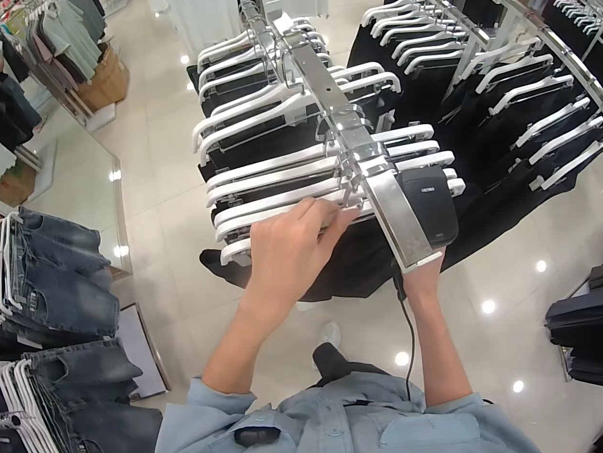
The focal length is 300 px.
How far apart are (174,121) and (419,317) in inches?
91.56

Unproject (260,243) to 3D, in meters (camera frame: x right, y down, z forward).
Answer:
(-0.044, 0.019, 0.315)

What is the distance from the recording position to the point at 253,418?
322 millimetres

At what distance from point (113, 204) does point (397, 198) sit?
2121 millimetres

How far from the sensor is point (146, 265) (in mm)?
1842

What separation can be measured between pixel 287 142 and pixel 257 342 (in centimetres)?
37.5

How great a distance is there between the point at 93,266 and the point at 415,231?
142.4cm

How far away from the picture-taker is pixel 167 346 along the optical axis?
5.427ft

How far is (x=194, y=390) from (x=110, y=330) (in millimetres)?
997

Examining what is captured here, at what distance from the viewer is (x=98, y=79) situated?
1798mm

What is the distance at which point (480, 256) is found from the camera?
4.916ft

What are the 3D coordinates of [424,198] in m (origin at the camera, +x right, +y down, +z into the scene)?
(0.138, -0.031, 0.315)

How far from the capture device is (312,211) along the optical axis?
302 millimetres

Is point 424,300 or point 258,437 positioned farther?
point 424,300

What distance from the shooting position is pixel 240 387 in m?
0.373

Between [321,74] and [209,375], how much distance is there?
406mm

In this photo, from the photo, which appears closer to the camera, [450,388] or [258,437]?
[258,437]

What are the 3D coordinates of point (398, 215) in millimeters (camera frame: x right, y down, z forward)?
(79, -8, 235)

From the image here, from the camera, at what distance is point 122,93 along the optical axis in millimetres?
2167

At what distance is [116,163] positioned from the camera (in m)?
1.926
